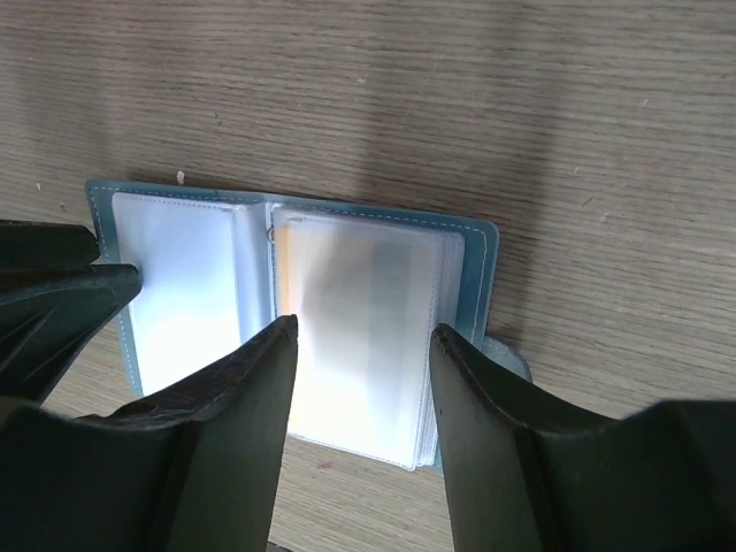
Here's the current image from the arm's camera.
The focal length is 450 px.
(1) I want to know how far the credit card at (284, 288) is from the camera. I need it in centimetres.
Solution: It's roughly 16.2cm from the lens.
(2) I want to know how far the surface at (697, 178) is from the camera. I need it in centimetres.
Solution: It's roughly 11.9cm from the lens.
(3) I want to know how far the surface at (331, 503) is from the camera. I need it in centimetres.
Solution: It's roughly 21.2cm from the lens.
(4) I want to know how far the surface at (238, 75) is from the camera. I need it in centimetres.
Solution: It's roughly 15.1cm from the lens.
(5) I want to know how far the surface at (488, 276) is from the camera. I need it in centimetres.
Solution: It's roughly 14.5cm from the lens.
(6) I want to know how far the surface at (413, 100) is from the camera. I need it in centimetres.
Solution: It's roughly 13.6cm from the lens.
